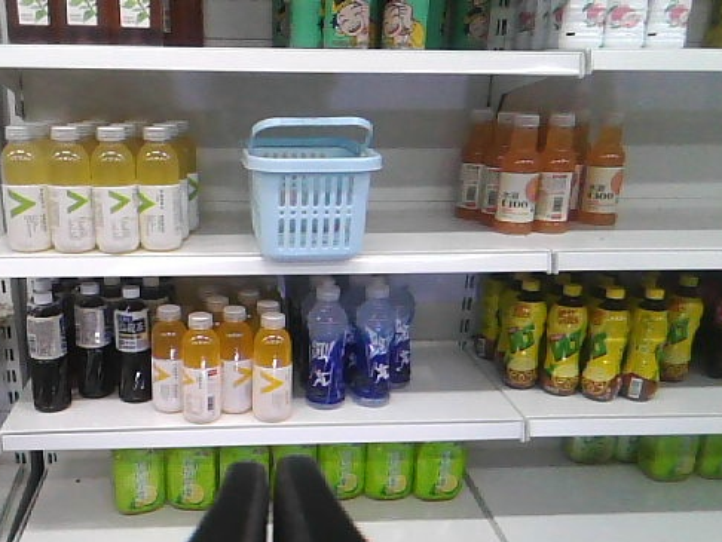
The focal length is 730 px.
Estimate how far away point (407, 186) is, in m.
1.390
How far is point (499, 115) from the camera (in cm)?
118.8
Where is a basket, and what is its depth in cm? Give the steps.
Location: (309, 184)
Endpoints: (250, 189), (367, 189)
Size in pixels = 367 - 250 = 117 px
True size: about 15.6 cm
Depth = focal length * true size / size in pixels = 730 * 15.6 / 117 = 97.3 cm
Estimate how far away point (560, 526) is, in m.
1.334
